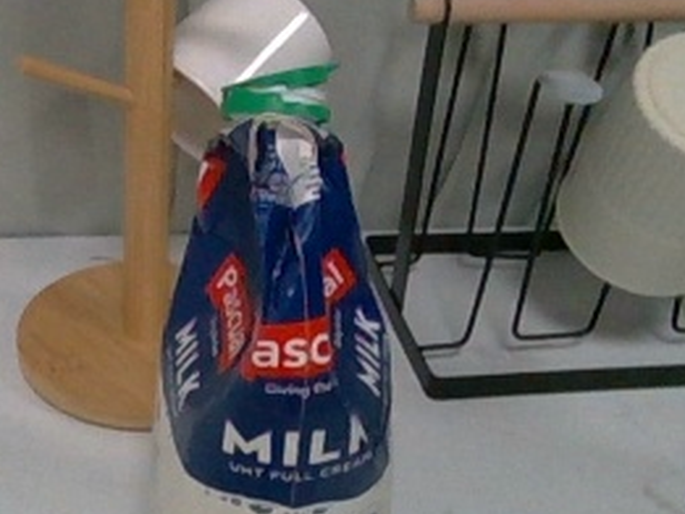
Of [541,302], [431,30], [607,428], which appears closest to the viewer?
[431,30]

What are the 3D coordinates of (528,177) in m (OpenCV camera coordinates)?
(0.103, -0.046, 0.625)

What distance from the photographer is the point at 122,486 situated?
0.44m

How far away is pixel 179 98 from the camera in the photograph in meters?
0.46

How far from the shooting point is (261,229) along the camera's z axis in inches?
10.34

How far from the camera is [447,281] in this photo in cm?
59.9

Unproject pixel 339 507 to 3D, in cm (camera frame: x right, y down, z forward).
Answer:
(-0.1, 7.0, 30.0)

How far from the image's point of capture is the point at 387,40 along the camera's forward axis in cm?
55.3

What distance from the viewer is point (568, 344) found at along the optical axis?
0.56 m

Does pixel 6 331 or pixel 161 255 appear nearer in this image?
pixel 161 255

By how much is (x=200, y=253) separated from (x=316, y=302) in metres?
0.08

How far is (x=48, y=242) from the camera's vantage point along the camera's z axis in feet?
1.96

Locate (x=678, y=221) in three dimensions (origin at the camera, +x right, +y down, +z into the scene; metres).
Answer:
(0.137, -0.015, 0.466)

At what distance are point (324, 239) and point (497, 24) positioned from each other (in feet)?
0.98

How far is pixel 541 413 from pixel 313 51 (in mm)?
203

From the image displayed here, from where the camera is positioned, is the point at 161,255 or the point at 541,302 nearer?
the point at 161,255

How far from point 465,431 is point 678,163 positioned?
0.15 metres

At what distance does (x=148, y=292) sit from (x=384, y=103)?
174mm

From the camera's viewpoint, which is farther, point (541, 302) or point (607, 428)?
point (541, 302)

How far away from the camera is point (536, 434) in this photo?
1.675 ft

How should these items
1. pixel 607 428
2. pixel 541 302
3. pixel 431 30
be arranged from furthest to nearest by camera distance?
pixel 541 302
pixel 607 428
pixel 431 30

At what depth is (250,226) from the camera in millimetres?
270

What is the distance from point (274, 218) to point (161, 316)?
0.25 metres
